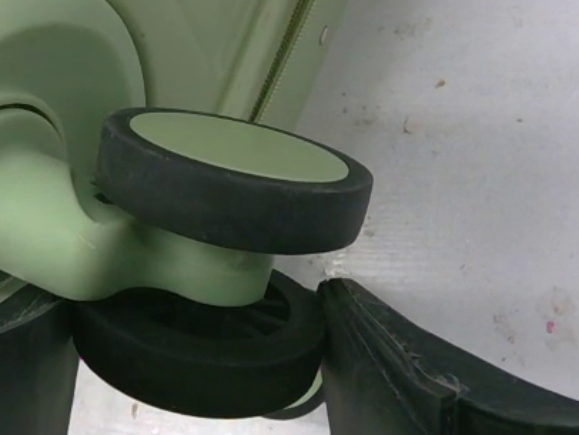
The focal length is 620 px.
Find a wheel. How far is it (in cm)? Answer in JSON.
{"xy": [197, 360], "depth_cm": 10.2}
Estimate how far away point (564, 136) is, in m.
0.299
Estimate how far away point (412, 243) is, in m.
0.310
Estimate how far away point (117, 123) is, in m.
0.113
